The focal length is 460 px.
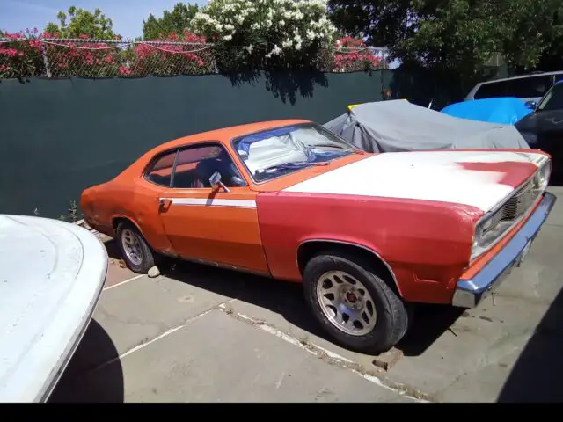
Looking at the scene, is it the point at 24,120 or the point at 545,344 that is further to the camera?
the point at 24,120

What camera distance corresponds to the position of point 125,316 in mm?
4148

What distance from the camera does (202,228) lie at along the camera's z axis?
155 inches

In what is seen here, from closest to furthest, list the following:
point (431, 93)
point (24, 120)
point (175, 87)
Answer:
point (24, 120)
point (175, 87)
point (431, 93)

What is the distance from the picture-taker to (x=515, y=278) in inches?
158

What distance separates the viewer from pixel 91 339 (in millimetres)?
3760

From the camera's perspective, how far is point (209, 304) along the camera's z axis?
4184mm

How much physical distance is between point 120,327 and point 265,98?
6.59 meters

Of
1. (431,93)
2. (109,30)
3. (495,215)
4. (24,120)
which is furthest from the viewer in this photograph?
(109,30)

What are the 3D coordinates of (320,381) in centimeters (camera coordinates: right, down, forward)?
(24, 105, 287)

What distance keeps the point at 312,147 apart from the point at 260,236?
1229mm

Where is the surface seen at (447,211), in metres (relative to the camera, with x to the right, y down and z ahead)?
(0.91, 0.00, 2.55)

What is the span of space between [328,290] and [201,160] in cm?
179

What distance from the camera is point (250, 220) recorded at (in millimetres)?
3496

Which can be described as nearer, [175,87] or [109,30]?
[175,87]

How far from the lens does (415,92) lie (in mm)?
13320

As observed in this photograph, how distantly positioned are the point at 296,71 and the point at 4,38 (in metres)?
5.55

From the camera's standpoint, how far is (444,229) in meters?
2.55

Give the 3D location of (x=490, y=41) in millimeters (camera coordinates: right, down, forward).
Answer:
(5096, -4130, 11320)

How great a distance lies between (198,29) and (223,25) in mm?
669

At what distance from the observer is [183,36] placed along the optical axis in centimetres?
941

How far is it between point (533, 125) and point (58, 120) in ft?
23.1

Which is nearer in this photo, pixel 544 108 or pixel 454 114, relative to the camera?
pixel 544 108
